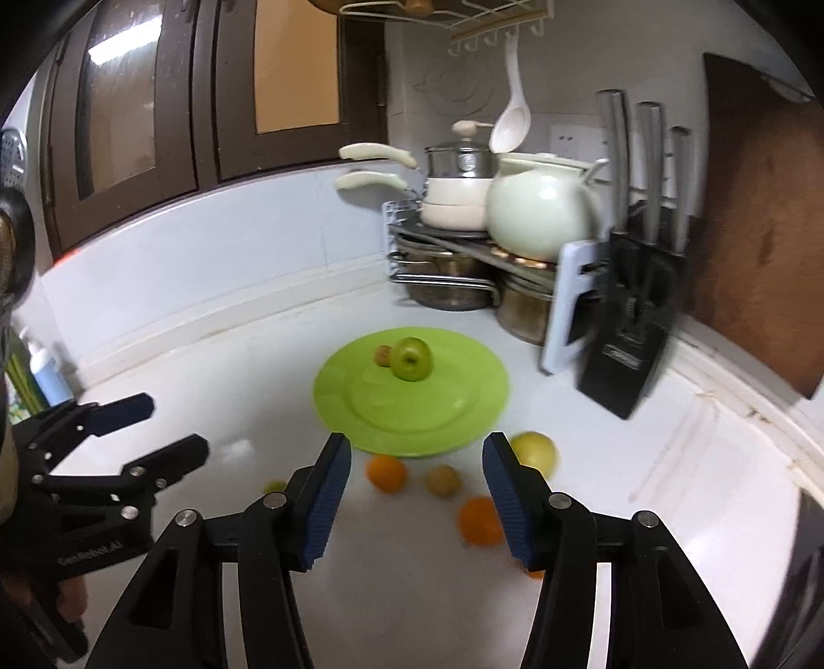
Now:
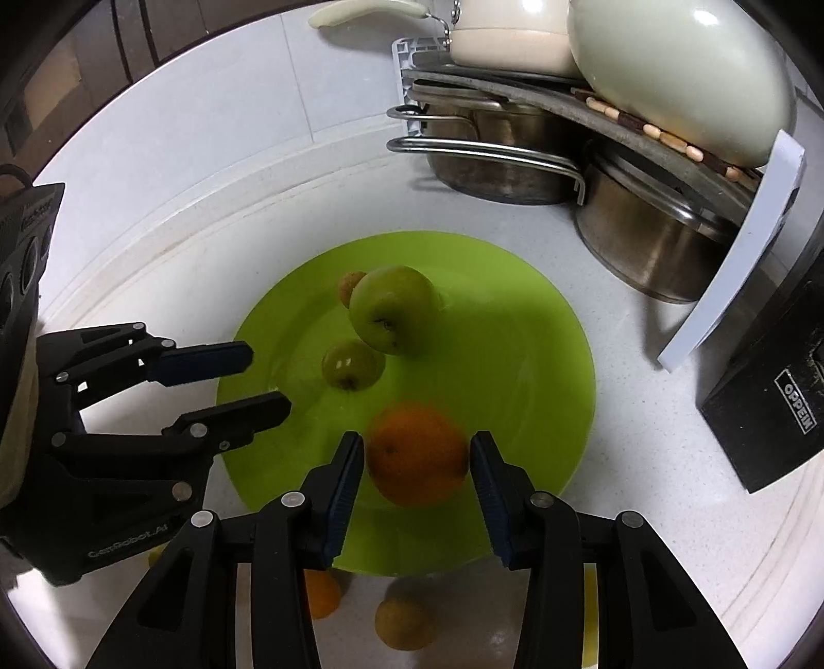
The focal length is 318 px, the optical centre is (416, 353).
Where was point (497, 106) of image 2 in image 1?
[448, 254]
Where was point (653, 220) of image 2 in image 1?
[537, 305]
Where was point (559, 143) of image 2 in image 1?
[483, 271]
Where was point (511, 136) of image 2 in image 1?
[456, 271]
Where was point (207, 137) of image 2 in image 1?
[257, 254]
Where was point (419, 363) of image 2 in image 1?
[423, 385]
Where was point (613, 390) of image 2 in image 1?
[523, 388]
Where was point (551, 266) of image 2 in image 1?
[483, 341]
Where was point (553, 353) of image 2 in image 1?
[487, 372]
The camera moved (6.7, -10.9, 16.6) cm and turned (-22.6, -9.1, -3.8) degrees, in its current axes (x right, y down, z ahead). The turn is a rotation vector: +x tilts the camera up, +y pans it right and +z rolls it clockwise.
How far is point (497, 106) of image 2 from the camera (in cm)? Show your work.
Match in image 1: (448, 254)
Lens distortion: too large to triangulate
Estimated depth ≈ 19.0 cm
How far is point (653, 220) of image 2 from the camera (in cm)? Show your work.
Match in image 1: (537, 305)
Lens distortion: too large to triangulate
Estimated depth ≈ 15.6 cm
